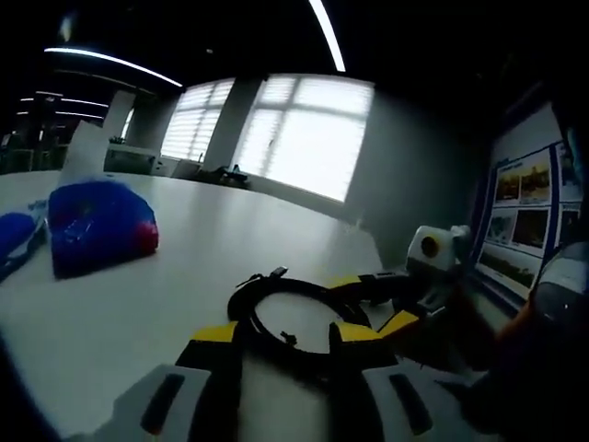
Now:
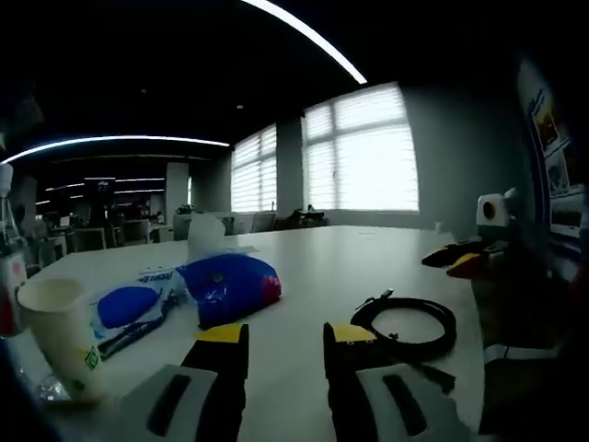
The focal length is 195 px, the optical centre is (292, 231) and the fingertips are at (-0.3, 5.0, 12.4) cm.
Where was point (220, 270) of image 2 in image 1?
[90, 200]
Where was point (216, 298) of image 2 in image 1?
[74, 236]
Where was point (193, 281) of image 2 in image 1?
[57, 209]
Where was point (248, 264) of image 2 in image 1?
[124, 200]
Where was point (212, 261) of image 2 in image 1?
[85, 187]
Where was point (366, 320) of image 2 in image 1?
[248, 306]
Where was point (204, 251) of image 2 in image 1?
[81, 174]
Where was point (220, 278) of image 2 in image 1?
[87, 210]
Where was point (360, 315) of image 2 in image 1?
[240, 296]
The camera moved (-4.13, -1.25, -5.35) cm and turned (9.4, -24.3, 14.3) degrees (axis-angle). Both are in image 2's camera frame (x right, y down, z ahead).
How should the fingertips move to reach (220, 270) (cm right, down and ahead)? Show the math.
Same point in image 1: (90, 200)
Lens distortion: too large to triangulate
Depth ≈ 23.8 cm
Right of the camera ≈ -9.3 cm
Down from the camera ≈ 5.1 cm
Offset = (right, down, depth) − fingertips = (-9.3, 5.1, 23.8) − (-0.3, 5.0, 12.4) = (-9.0, 0.1, 11.4) cm
Would the fingertips close on that exact spot? no
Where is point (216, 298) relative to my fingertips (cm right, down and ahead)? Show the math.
Same point in image 1: (74, 236)
Lens distortion: too large to triangulate
Depth ≈ 20.8 cm
Right of the camera ≈ -8.9 cm
Down from the camera ≈ 8.0 cm
Offset = (right, down, depth) − fingertips = (-8.9, 8.0, 20.8) − (-0.3, 5.0, 12.4) = (-8.6, 3.0, 8.4) cm
Would the fingertips close on that exact spot? no
